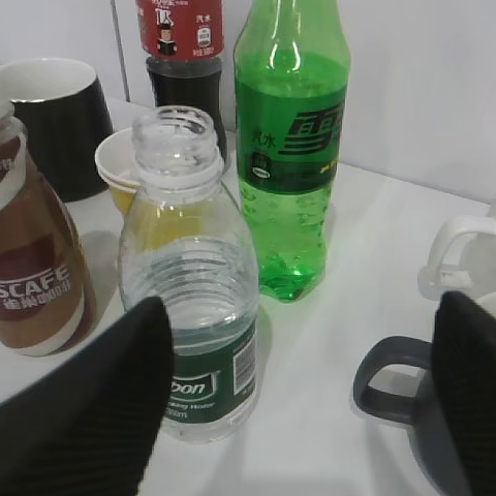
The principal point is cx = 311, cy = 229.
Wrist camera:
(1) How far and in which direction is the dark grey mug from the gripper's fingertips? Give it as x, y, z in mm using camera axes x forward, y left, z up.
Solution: 118, -56, -73
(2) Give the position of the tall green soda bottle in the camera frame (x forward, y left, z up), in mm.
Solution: 262, 11, 44
